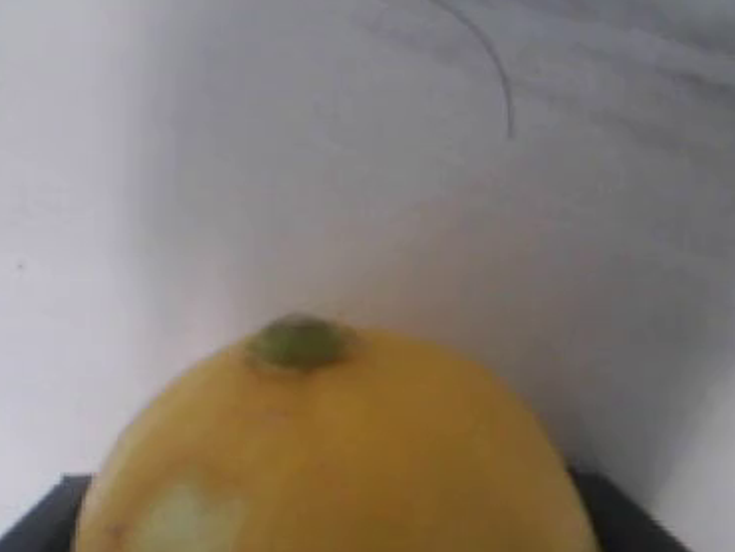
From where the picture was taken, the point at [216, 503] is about 8 cm away.
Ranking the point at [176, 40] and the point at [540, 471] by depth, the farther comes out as the point at [176, 40].
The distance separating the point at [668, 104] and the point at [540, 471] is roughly 4 cm.
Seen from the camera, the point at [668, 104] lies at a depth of 11 cm.
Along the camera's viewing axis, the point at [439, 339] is 12 cm out.
